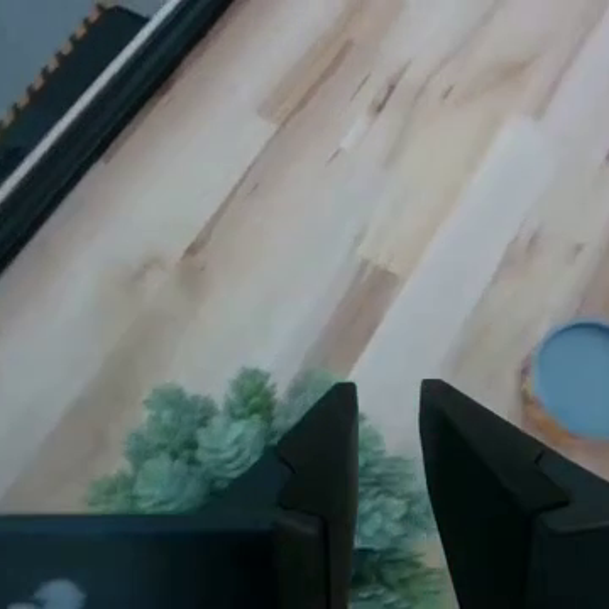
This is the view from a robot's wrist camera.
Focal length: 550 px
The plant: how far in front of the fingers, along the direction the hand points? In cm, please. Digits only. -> 7
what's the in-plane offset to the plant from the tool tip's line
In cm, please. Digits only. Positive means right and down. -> -6, 6
